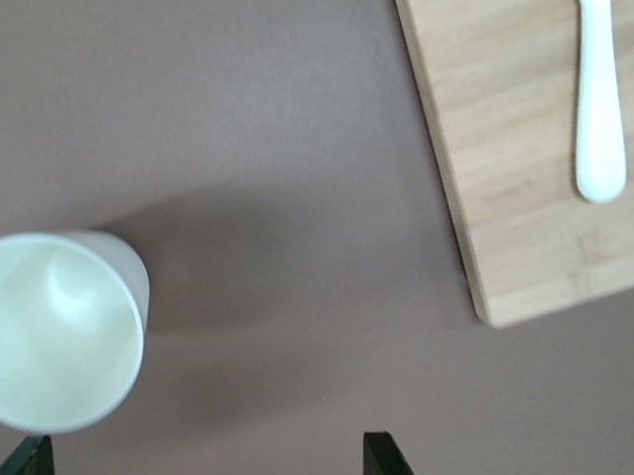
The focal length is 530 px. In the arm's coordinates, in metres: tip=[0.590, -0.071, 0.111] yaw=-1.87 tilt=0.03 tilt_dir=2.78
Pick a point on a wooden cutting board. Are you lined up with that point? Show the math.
Wooden cutting board: at (489, 12)
Spot straight below the gripper: (220, 330)
Offset right in the picture ≈ 0.126 m
Offset up in the picture ≈ 0.153 m
Picture right, in the arm's axes = (cos(yaw), sin(yaw)) = (cos(-1.87), sin(-1.87)) = (-0.295, -0.956)
Picture up, in the arm's axes = (-sin(yaw), cos(yaw)) = (0.956, -0.295)
Move = offset right × picture right + offset up × picture up = 0.126 × (-0.295, -0.956) + 0.153 × (0.956, -0.295) = (0.109, -0.166) m
Goal = tip + move = (0.590, -0.071) + (0.109, -0.166) = (0.699, -0.237) m
Length of the move = √(0.109² + (-0.166)²) = 0.199 m
Lined up (within 0.02 m)? 0.199 ≥ 0.02, so no
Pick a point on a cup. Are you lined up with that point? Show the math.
Cup: at (41, 312)
Spot straight below the gripper: (220, 330)
Offset right in the picture ≈ -0.088 m
Offset up in the picture ≈ 0.015 m
Picture right, in the arm's axes = (cos(yaw), sin(yaw)) = (cos(-1.87), sin(-1.87)) = (-0.295, -0.956)
Picture up, in the arm's axes = (-sin(yaw), cos(yaw)) = (0.956, -0.295)
Move = offset right × picture right + offset up × picture up = -0.088 × (-0.295, -0.956) + 0.015 × (0.956, -0.295) = (0.040, 0.080) m
Goal = tip + move = (0.590, -0.071) + (0.040, 0.080) = (0.630, 0.009) m
Length of the move = √(0.040² + 0.080²) = 0.089 m
Lined up (within 0.02 m)? 0.089 ≥ 0.02, so no
